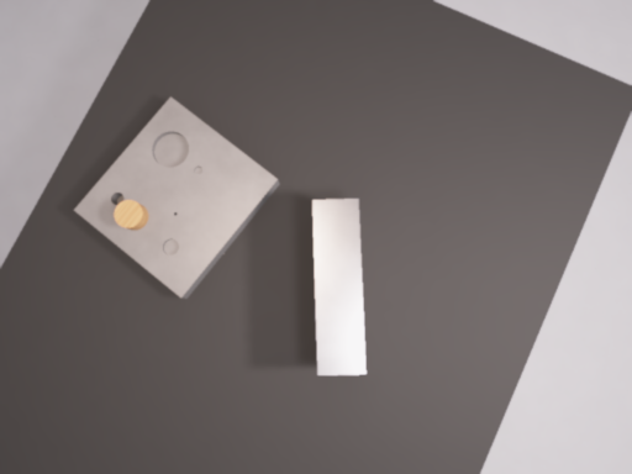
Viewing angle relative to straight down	8 deg
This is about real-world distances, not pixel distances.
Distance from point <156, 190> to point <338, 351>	32.4 cm
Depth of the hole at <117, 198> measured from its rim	2.0 cm
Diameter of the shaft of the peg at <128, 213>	3.7 cm
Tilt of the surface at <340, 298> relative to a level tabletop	0 deg
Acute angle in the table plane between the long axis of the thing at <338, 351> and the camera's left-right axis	88 deg
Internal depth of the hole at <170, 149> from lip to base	1.0 cm
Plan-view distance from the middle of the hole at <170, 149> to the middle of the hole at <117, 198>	9.7 cm
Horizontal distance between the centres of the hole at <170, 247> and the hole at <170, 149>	13.4 cm
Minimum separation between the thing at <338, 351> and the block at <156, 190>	6.3 cm
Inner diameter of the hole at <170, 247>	2.2 cm
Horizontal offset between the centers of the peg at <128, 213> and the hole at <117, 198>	3.5 cm
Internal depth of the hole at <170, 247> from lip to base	0.6 cm
